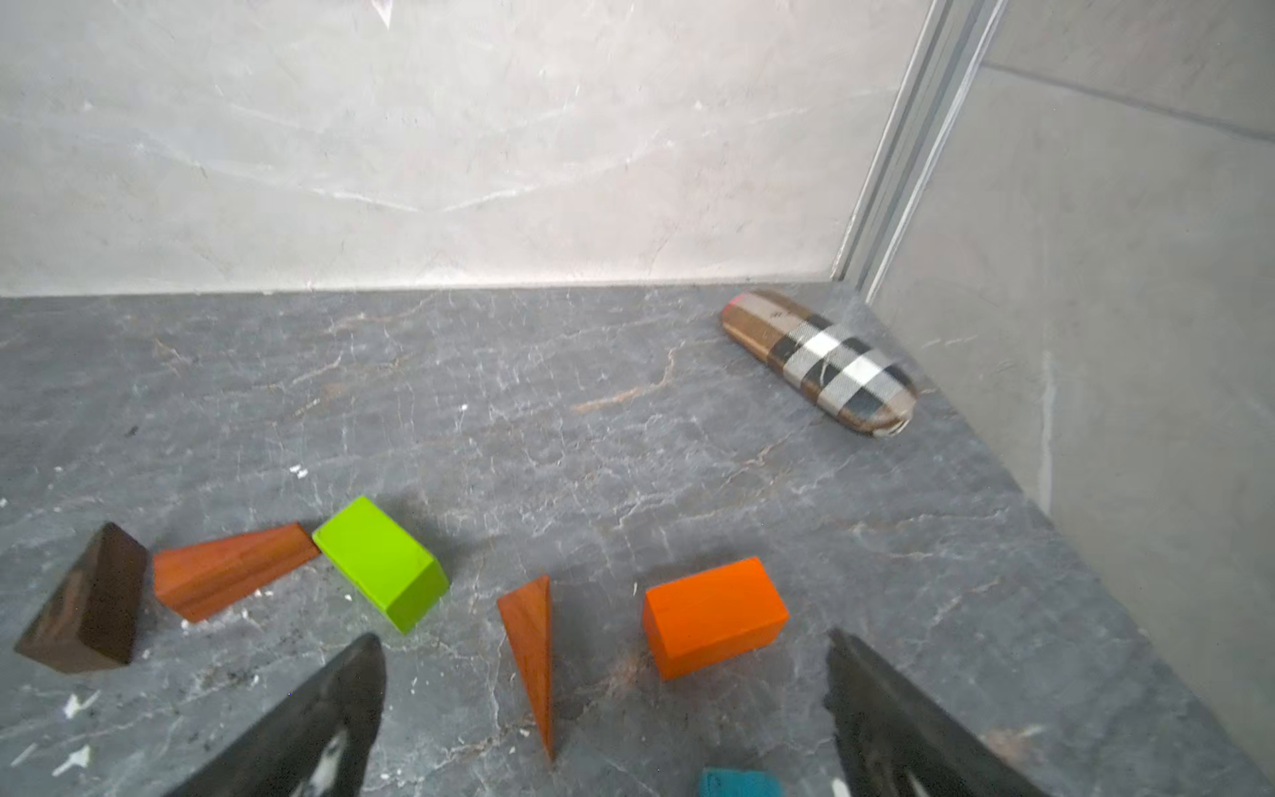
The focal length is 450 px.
1. How long is the green brick please?
6.6 centimeters
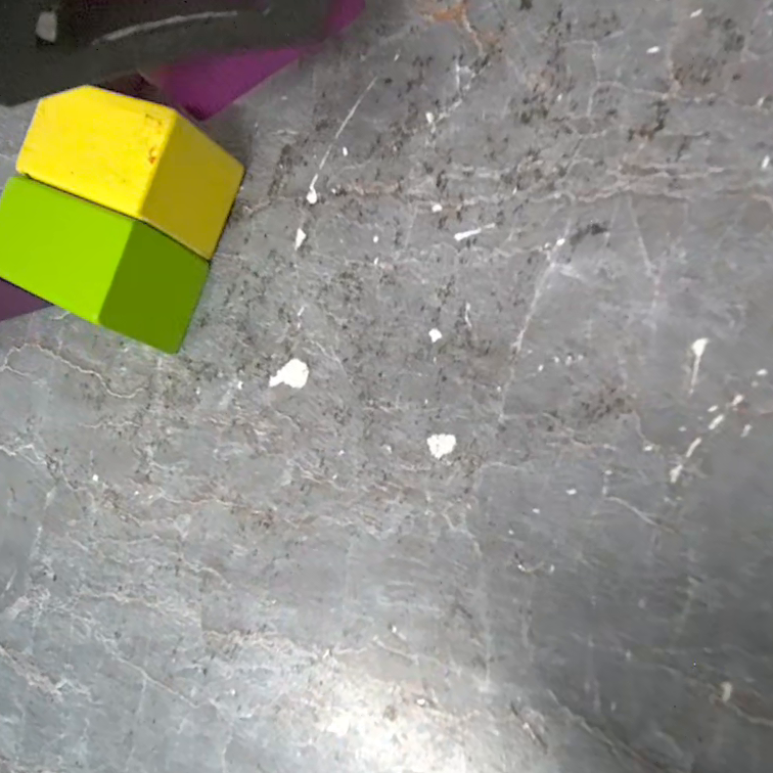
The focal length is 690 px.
2. How long is the yellow block please?
6.4 centimeters
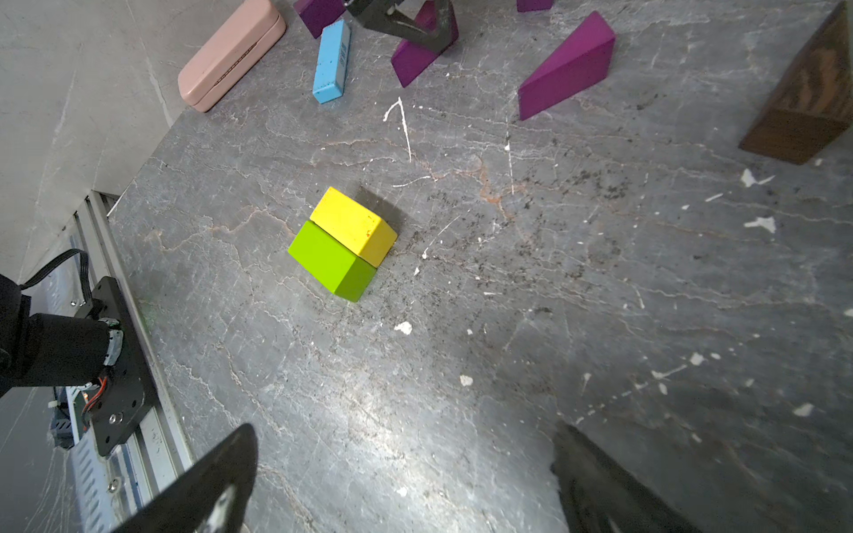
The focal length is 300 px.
3. How long is the yellow brick near (348, 220) please?
6.4 centimeters
